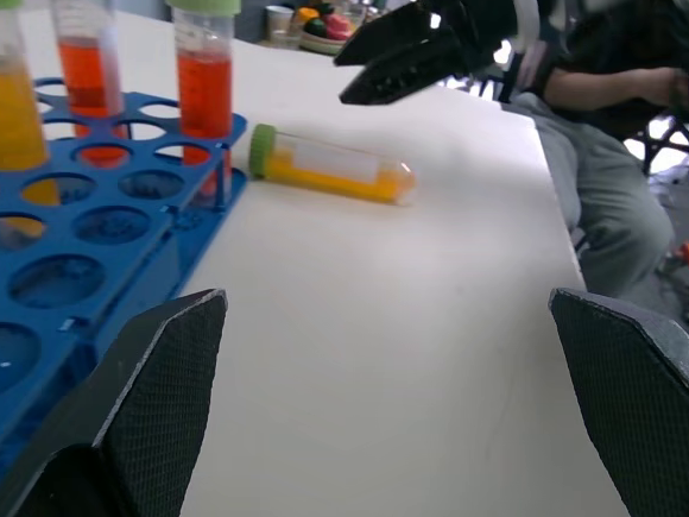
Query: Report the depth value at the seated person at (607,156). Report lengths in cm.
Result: 102.9
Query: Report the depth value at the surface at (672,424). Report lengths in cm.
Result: 6.2
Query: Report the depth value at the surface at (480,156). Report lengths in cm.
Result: 42.9
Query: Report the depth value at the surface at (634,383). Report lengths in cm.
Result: 7.0
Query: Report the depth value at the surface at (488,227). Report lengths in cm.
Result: 32.5
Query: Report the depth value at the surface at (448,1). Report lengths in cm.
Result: 28.4
